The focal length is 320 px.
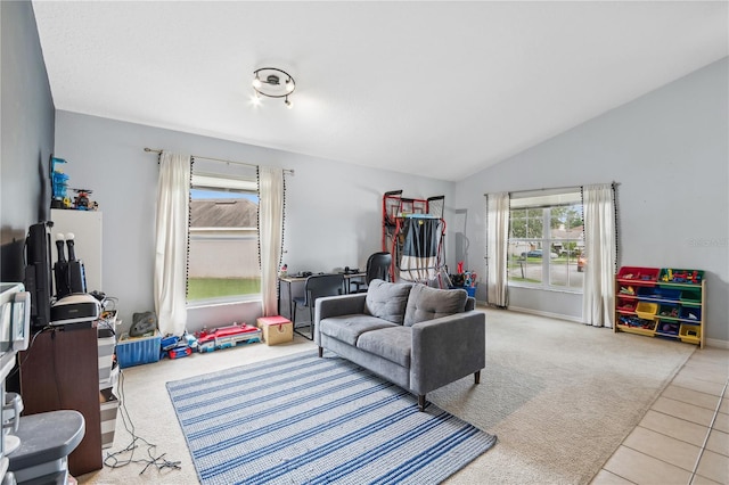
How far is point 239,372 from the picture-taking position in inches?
122

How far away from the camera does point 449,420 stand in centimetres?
228

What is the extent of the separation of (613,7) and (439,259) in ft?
12.6

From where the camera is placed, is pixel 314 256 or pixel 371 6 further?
pixel 314 256

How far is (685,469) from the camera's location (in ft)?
6.03

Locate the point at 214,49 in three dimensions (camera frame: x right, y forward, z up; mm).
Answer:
(-1200, 2590, 1547)

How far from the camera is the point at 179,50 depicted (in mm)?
2570

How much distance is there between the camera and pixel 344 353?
122 inches

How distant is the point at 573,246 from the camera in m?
5.27

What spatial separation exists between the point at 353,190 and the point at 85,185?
336 cm

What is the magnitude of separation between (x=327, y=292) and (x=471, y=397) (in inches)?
84.4

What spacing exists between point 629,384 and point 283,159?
4609 millimetres

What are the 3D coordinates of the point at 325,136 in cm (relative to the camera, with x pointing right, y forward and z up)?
(-52, 430, 142)

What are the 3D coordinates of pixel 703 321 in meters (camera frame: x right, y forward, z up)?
(4.10, 3.91, -0.96)

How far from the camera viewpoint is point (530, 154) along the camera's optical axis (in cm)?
568

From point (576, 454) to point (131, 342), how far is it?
3.84m

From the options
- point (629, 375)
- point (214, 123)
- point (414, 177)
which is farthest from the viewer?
point (414, 177)

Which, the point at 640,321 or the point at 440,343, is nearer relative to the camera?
the point at 440,343

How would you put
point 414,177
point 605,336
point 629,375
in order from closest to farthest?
point 629,375
point 605,336
point 414,177

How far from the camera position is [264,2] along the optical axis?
2.25m

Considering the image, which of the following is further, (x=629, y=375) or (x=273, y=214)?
(x=273, y=214)

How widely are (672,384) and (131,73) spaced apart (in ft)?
18.1

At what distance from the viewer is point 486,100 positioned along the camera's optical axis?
13.1 feet
